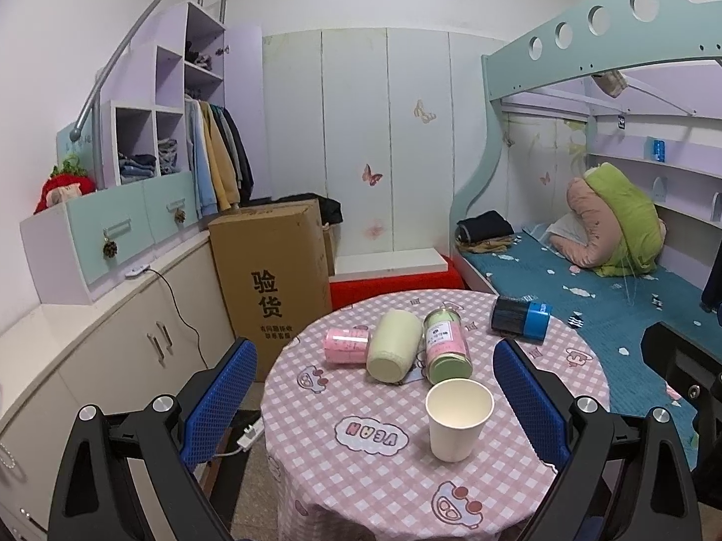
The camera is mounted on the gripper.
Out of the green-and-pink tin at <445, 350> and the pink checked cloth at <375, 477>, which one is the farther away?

Looks like the green-and-pink tin.

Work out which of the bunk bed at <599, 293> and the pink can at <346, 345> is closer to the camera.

That's the pink can.

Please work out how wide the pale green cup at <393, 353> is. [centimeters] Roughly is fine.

My estimate is 8 cm.

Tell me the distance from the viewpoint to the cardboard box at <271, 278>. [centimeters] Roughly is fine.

124 cm, roughly.

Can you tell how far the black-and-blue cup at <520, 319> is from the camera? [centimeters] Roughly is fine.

It's roughly 50 cm from the lens.

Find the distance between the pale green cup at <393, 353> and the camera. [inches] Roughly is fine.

Approximately 17 in.

